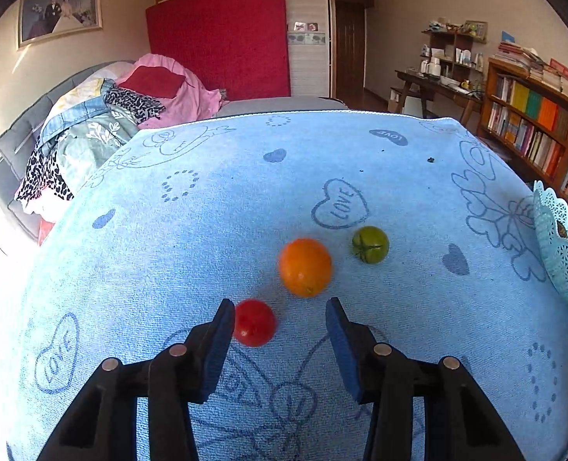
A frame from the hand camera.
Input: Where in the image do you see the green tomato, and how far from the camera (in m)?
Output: (370, 244), 0.167 metres
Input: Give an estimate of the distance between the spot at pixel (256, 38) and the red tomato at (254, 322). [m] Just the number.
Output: 3.088
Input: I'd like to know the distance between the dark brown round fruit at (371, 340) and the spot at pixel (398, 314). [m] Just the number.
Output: not in this picture
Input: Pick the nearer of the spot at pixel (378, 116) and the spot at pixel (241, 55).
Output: spot at pixel (378, 116)
